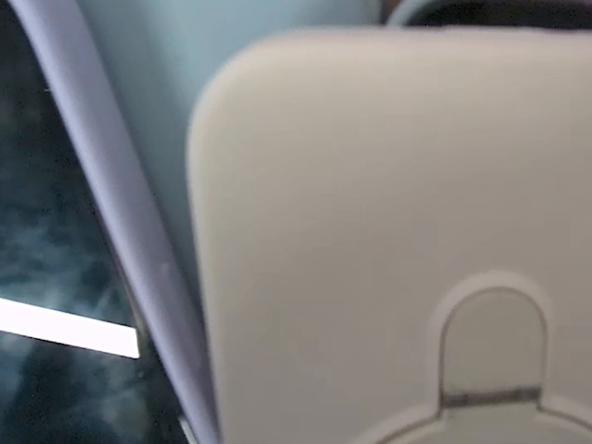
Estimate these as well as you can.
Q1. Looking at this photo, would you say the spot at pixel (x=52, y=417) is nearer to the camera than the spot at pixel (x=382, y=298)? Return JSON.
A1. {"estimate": false}

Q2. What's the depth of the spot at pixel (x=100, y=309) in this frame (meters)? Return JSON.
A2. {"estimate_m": 0.088}

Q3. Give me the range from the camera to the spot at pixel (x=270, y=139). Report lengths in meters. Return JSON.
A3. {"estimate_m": 0.066}

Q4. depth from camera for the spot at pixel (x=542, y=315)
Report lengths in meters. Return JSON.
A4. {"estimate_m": 0.071}

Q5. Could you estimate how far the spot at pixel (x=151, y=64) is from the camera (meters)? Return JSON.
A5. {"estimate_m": 0.088}

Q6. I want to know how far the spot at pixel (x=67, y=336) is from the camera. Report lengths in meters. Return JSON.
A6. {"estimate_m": 0.090}

